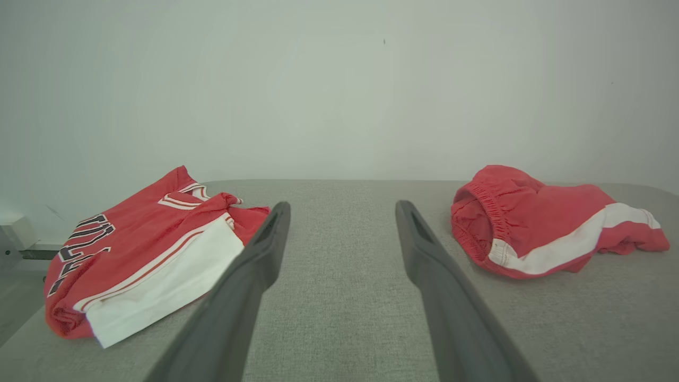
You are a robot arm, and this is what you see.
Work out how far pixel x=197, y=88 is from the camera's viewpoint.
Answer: About 55.1 cm.
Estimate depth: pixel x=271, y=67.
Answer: About 54.1 cm.
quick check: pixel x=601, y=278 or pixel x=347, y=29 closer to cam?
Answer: Pixel x=601, y=278.
